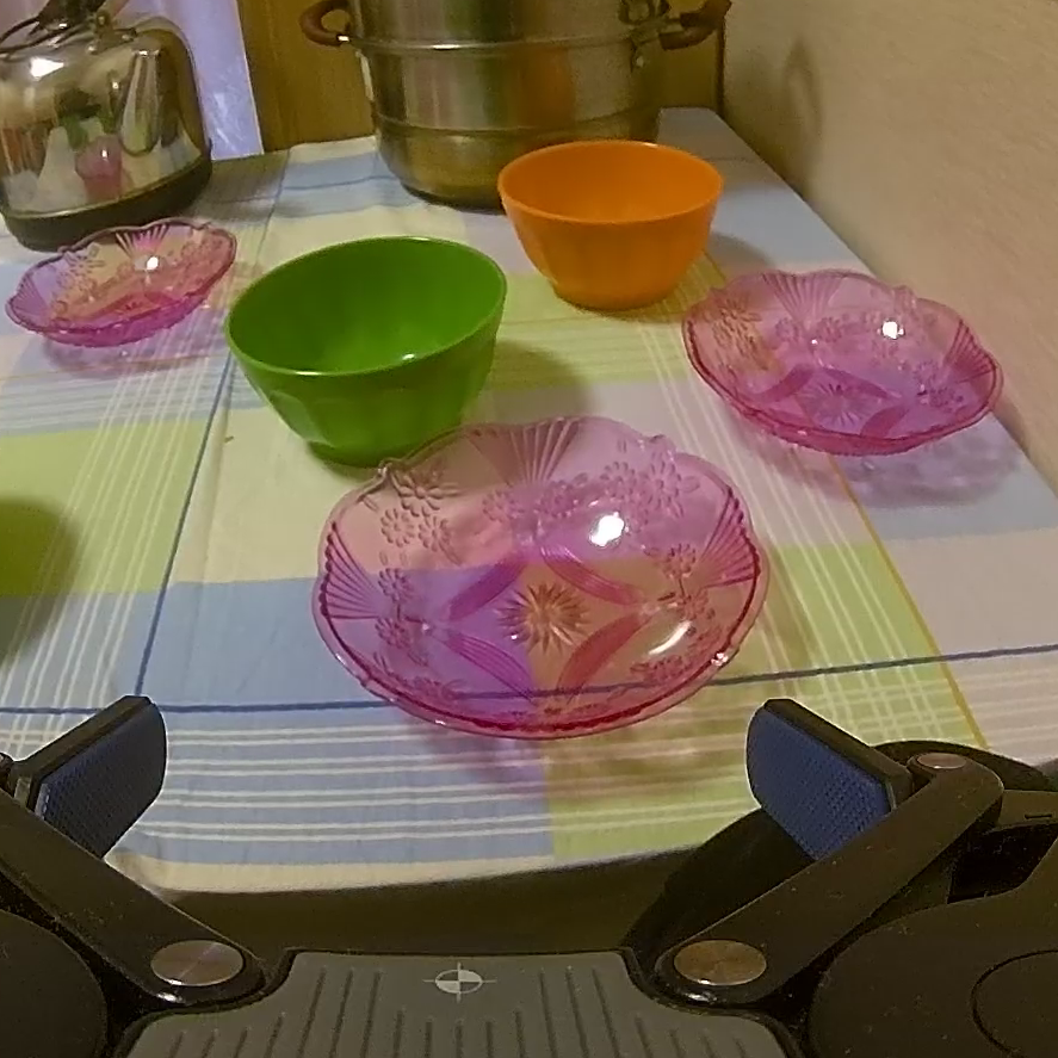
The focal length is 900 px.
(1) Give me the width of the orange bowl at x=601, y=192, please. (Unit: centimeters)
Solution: 12.7cm.
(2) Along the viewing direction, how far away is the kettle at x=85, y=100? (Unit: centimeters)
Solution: 70.4cm.
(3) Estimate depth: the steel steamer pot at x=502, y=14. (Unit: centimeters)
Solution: 61.6cm.
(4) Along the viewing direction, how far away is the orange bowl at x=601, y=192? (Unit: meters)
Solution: 0.633m.
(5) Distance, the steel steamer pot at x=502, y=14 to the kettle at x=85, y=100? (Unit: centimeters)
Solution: 38.1cm.
